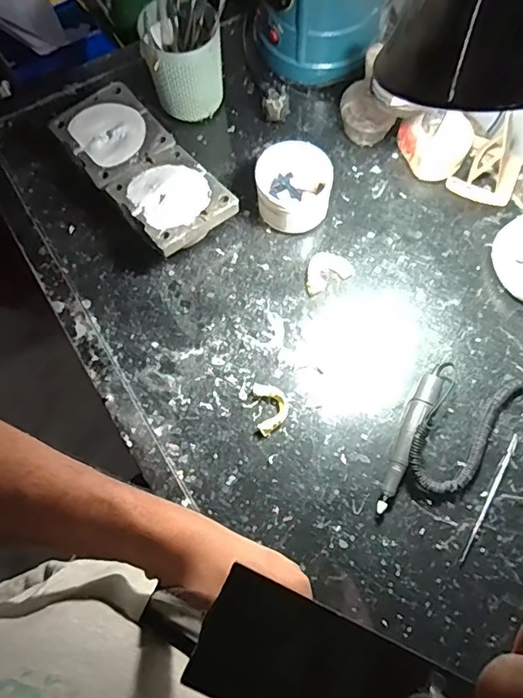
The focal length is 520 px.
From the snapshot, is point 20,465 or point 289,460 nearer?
point 20,465

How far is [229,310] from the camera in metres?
0.646

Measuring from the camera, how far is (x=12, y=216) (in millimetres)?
711

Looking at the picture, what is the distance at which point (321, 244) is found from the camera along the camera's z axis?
2.219ft

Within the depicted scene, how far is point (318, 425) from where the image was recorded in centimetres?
59.1

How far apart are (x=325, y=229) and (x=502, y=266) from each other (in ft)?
0.739

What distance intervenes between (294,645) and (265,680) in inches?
0.54

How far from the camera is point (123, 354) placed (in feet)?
2.073

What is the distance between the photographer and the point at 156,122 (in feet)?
2.320

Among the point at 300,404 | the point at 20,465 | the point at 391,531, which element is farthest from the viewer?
the point at 300,404

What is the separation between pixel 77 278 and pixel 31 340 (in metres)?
0.884

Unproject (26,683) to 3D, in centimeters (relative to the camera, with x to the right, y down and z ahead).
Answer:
(-8.3, 11.8, 17.6)

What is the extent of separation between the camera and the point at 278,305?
25.52 inches

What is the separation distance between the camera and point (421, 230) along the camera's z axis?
0.682 meters

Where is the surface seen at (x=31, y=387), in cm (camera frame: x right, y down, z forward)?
(-61.2, 10.6, 140.4)

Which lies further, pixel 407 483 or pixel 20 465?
pixel 407 483

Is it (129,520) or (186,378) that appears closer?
(129,520)

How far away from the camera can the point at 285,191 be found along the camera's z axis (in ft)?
2.245

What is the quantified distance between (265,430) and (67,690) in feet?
1.363

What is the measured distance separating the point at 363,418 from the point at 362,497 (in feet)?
0.300

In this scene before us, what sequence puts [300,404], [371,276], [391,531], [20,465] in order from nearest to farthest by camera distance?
1. [20,465]
2. [391,531]
3. [300,404]
4. [371,276]

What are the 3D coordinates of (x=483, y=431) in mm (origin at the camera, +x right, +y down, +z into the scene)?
(254, 95, 573)
